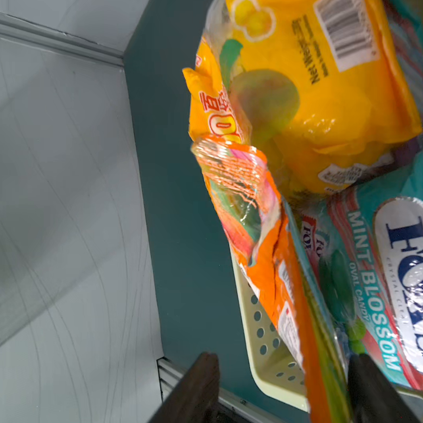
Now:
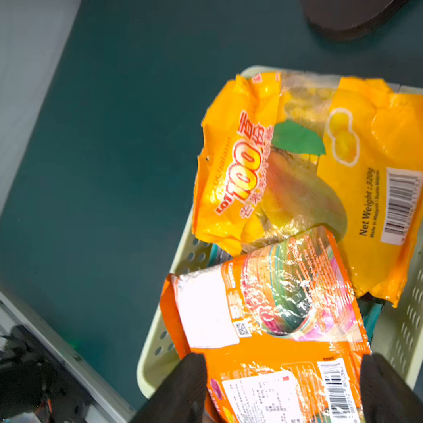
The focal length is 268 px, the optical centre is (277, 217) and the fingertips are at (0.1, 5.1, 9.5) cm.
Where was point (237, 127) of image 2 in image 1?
[203, 107]
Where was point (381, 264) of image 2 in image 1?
[359, 93]
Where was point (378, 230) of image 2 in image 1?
[330, 63]
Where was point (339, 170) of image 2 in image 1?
[261, 47]
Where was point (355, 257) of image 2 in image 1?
[323, 109]
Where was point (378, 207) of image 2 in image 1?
[317, 43]
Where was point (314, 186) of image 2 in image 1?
[250, 82]
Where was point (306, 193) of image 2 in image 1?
[252, 99]
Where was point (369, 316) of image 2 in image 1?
[413, 170]
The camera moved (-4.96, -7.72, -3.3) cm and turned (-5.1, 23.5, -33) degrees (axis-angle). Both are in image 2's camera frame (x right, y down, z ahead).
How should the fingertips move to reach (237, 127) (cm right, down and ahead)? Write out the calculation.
Match in image 1: (203, 107)
Lens distortion: small
Without the rotation = (203, 107) rotated by (5.1, -23.5, 33) degrees = (166, -6)
Shift in y = -6 − 127 = -133 px
Pixels from centre = -6 − 217 = -223 px
Depth = (focal length × move down − pixels from centre × move ahead) / shift = (268 × (-7.72) − (-223) × (-3.3)) / (-133) = (-2068.96 − 735.9) / (-133) = -2804.86 / (-133) = 21.1 cm
Right of the camera ≈ -3.1 cm
Down from the camera ≈ -6.7 cm
From the fingertips = (right, down, depth) − fingertips = (-3.1, -6.7, 21.1) − (0.1, 5.1, 9.5) = (-3.2, -11.8, 11.6) cm
Would the fingertips close on that exact spot? no
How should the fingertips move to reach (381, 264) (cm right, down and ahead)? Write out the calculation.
Match in image 1: (359, 93)
Lens distortion: small
Without the rotation = (359, 93) rotated by (5.1, -23.5, 33) degrees = (311, 109)
Shift in y = 109 − 264 = -155 px
Pixels from centre = 109 − 217 = -108 px
Depth = (focal length × move down − pixels from centre × move ahead) / shift = (268 × (-7.72) − (-108) × (-3.3)) / (-155) = (-2068.96 − 356.4) / (-155) = -2425.36 / (-155) = 15.6 cm
Right of the camera ≈ 6.1 cm
Down from the camera ≈ 2.5 cm
From the fingertips = (right, down, depth) − fingertips = (6.1, 2.5, 15.6) − (0.1, 5.1, 9.5) = (6.0, -2.6, 6.1) cm
Would the fingertips close on that exact spot? no
